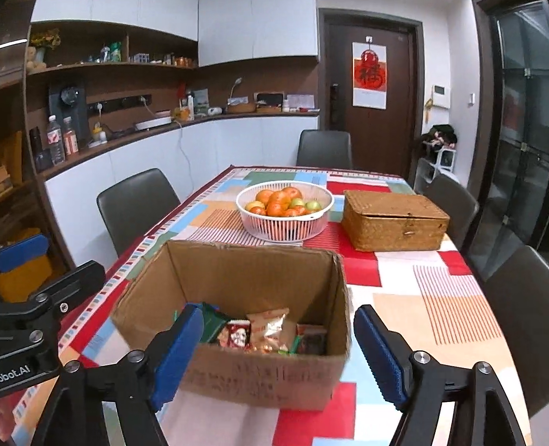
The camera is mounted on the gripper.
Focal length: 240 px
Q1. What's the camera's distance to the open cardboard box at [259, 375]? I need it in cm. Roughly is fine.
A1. 18

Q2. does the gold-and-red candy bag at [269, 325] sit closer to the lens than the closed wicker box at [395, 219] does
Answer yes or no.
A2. yes

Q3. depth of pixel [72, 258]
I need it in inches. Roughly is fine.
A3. 31

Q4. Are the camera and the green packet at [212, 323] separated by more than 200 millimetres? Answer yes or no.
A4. yes

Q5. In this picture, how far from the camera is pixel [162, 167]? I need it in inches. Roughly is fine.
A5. 54

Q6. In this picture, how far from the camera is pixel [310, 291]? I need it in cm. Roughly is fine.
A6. 31

